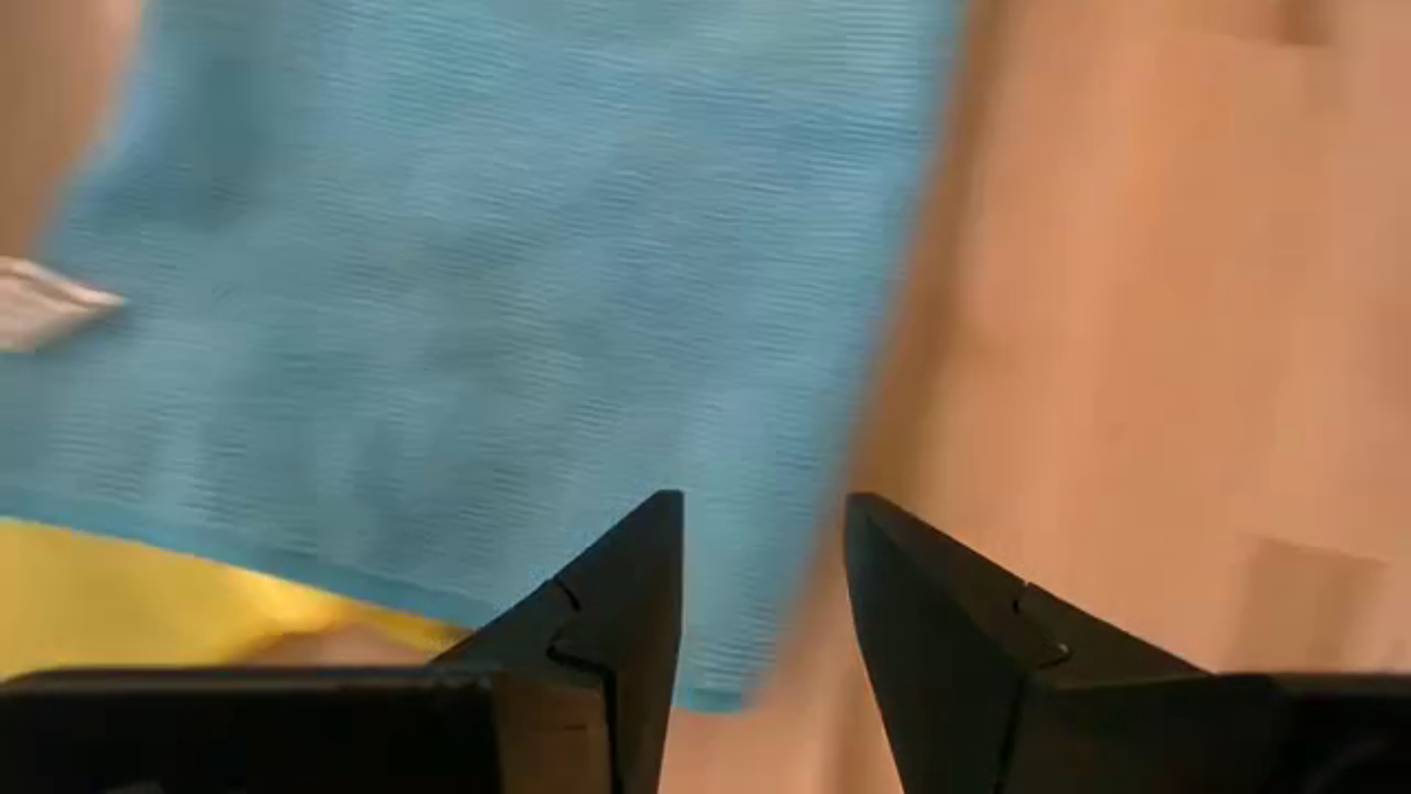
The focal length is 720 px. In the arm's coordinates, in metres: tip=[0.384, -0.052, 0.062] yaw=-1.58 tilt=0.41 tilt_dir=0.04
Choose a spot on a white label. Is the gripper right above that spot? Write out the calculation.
White label: pixel (51, 305)
Going straight down, the gripper lands at: (758, 496)
Offset right in the picture ≈ -0.183 m
Offset up in the picture ≈ 0.050 m
Picture right, in the arm's axes = (cos(yaw), sin(yaw)) = (cos(-1.58), sin(-1.58)) = (-0.009, -1.000)
Picture up, in the arm's axes = (-sin(yaw), cos(yaw)) = (1.000, -0.009)
Move = offset right × picture right + offset up × picture up = -0.183 × (-0.009, -1.000) + 0.050 × (1.000, -0.009) = (0.052, 0.183) m
New position = tip + move = (0.384, -0.052) + (0.052, 0.183) = (0.436, 0.131) m
Distance to move = √(0.052² + 0.183²) = 0.190 m
Lined up (within 0.02 m)? 0.190 ≥ 0.02, so no
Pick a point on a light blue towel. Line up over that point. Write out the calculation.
Light blue towel: pixel (492, 232)
Going straight down, the gripper lands at: (758, 496)
Offset right in the picture ≈ -0.068 m
Offset up in the picture ≈ 0.067 m
Picture right, in the arm's axes = (cos(yaw), sin(yaw)) = (cos(-1.58), sin(-1.58)) = (-0.009, -1.000)
Picture up, in the arm's axes = (-sin(yaw), cos(yaw)) = (1.000, -0.009)
Move = offset right × picture right + offset up × picture up = -0.068 × (-0.009, -1.000) + 0.067 × (1.000, -0.009) = (0.068, 0.067) m
New position = tip + move = (0.384, -0.052) + (0.068, 0.067) = (0.452, 0.015) m
Distance to move = √(0.068² + 0.067²) = 0.095 m
Lined up already (within 0.02 m)? 0.095 ≥ 0.02, so no
